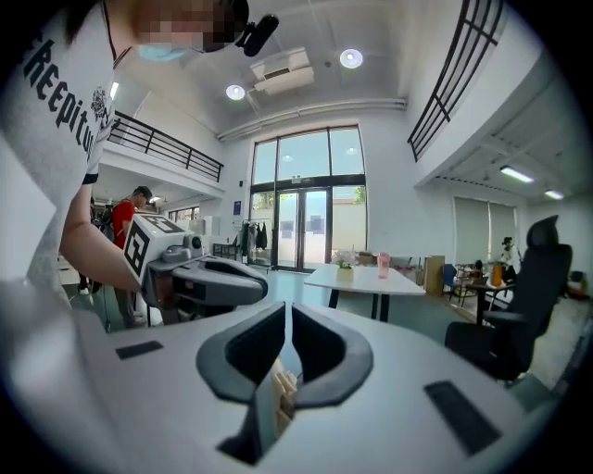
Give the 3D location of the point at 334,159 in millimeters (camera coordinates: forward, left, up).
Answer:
(3708, -1341, 2226)

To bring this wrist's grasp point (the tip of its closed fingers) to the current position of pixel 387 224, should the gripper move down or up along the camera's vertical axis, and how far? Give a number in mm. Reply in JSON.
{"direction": "up", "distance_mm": 304}

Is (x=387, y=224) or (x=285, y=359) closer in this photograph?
(x=285, y=359)

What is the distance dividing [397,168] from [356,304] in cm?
339.0

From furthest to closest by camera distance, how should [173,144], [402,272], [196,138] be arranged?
1. [196,138]
2. [173,144]
3. [402,272]

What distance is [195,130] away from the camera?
10.848 feet

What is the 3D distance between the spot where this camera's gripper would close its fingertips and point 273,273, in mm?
4015

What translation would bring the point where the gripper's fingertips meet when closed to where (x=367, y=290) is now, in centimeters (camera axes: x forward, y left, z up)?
(56.3, -43.0, -24.8)

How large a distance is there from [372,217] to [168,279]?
3.676 m

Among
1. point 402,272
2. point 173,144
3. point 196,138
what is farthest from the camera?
point 196,138

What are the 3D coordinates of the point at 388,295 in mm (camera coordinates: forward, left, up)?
(747, -642, -395)

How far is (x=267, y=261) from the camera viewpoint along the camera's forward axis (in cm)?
439.1

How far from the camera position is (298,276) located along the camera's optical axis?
12.540ft

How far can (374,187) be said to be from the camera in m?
3.050

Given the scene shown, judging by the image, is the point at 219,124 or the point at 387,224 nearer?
the point at 387,224

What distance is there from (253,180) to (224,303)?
503.5 cm

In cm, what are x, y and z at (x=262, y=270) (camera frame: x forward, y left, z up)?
(416.5, 82.6, -110.7)

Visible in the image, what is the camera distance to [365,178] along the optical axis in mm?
3297

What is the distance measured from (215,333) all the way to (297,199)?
14.002ft

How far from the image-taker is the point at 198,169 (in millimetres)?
3818

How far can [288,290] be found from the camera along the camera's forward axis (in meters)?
2.744

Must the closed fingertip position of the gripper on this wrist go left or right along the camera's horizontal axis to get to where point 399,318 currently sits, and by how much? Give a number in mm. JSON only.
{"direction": "right", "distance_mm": 1568}

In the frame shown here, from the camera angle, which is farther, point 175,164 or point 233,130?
point 233,130

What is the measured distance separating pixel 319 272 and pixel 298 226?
3.116m

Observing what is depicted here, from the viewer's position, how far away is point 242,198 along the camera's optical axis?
14.345 feet

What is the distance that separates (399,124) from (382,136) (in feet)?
2.538

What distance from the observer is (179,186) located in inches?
130.64
